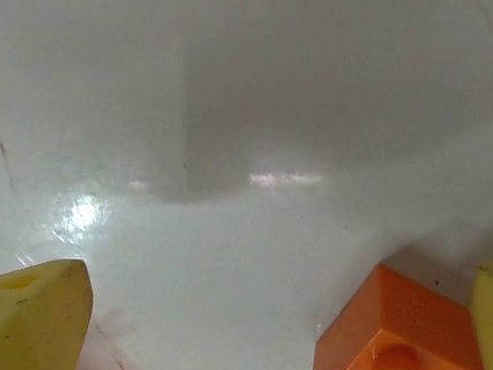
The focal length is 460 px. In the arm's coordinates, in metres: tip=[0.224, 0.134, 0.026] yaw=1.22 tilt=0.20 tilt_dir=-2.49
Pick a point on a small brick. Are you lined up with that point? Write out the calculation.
Small brick: at (393, 348)
Spot straight below the gripper: (290, 245)
Error right in the image ≈ 0.023 m
Error up in the image ≈ -0.008 m
Image right, in the arm's axes = (cos(yaw), sin(yaw)) = (cos(1.22), sin(1.22)) = (0.344, 0.939)
Image up, in the arm's axes = (-sin(yaw), cos(yaw)) = (-0.939, 0.344)
Move = error right × image right + error up × image up = 0.023 × (0.344, 0.939) + (-0.008) × (-0.939, 0.344) = (0.015, 0.019) m
Target = tip + move = (0.224, 0.134) + (0.015, 0.019) = (0.239, 0.153) m
Length of the move = √(0.015² + 0.019²) = 0.024 m
Lined up (within 0.02 m)? 0.024 ≥ 0.02, so no
